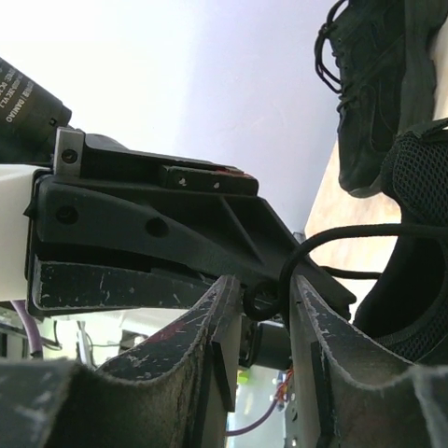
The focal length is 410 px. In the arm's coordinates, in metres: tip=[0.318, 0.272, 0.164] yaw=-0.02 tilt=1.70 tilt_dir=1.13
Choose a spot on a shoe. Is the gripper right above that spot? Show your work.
Shoe: pixel (379, 35)
Where the gripper would land: (263, 282)
Error right in the image ≈ 0.119 m
Error up in the image ≈ 0.301 m
Image right, in the arm's axes = (cos(yaw), sin(yaw)) = (cos(-0.02), sin(-0.02)) = (1.000, -0.020)
Image up, in the arm's axes = (-sin(yaw), cos(yaw)) = (0.020, 1.000)
Move = error right × image right + error up × image up = 0.119 × (1.000, -0.020) + 0.301 × (0.020, 1.000) = (0.125, 0.299) m
New position = tip + move = (0.318, 0.272) + (0.125, 0.299) = (0.443, 0.571) m
Length of the move = √(0.125² + 0.299²) = 0.324 m
Lined up (within 0.02 m)? 0.324 ≥ 0.02, so no
